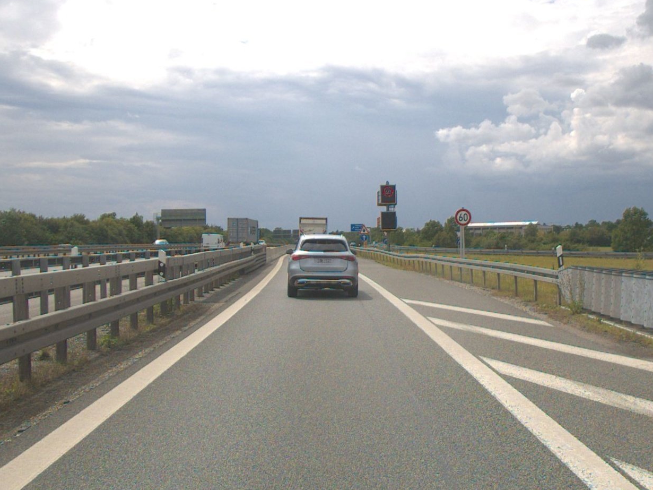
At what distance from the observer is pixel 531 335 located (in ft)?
46.2

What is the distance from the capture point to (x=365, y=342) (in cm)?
1298

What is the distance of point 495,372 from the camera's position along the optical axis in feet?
33.0

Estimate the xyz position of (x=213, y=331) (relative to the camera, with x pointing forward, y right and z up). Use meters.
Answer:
(14.72, -1.93, -1.41)

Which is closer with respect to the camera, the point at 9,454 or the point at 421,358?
the point at 9,454

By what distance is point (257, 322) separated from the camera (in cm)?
1629

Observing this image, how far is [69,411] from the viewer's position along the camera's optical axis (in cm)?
786

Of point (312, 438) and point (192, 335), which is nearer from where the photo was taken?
point (312, 438)

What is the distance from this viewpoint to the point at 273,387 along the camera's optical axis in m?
9.03

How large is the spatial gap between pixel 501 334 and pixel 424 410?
6.77 m

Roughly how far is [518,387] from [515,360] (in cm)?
230

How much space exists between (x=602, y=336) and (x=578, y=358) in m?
3.20

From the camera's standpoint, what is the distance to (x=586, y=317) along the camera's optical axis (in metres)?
17.0

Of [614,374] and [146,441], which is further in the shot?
[614,374]

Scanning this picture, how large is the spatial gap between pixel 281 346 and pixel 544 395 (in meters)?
4.86

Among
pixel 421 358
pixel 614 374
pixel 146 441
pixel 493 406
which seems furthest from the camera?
pixel 421 358

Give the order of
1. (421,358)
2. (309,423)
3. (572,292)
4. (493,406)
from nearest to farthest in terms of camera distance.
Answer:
(309,423), (493,406), (421,358), (572,292)

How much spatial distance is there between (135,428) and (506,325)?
9.81m

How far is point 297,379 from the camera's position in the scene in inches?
374

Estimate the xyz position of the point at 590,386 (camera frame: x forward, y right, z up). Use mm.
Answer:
(9072, 2814, -1439)

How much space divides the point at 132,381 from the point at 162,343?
3.96 m

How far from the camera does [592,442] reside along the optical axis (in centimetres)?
650

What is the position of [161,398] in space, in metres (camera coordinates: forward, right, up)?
(8.38, -1.60, -1.42)
